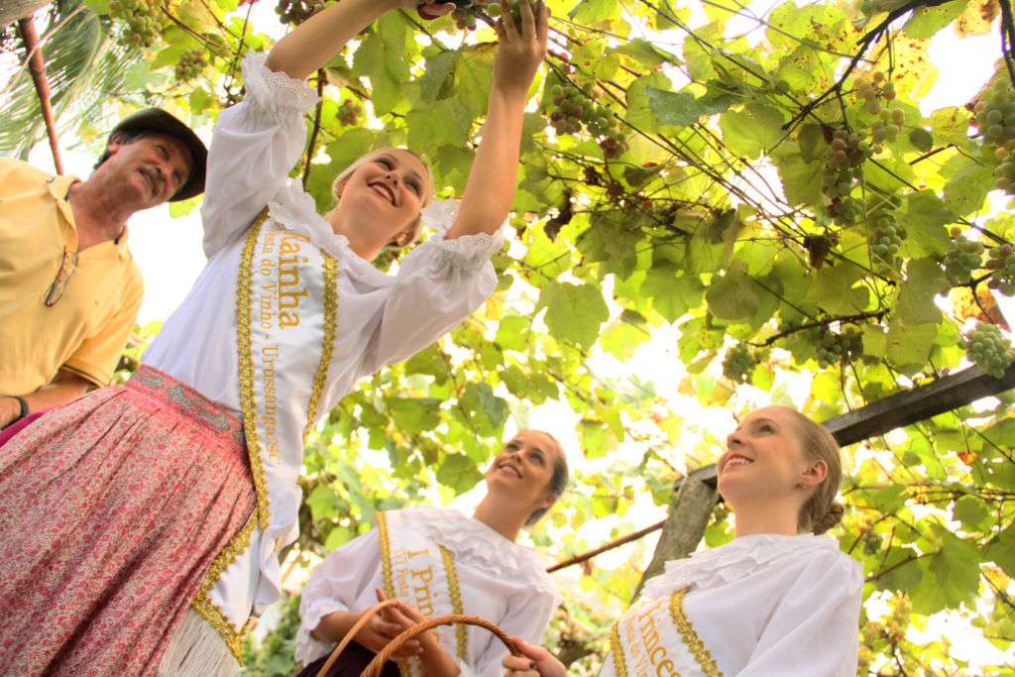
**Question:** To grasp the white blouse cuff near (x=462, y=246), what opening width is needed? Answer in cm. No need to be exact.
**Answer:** Roughly 12 cm.

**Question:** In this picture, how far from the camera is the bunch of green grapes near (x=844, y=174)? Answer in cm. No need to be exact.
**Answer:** Depth: 221 cm.

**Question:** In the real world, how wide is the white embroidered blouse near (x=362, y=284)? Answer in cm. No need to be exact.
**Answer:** 44 cm, roughly.

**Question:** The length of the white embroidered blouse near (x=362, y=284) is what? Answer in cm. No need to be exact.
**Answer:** Looks like 77 cm.

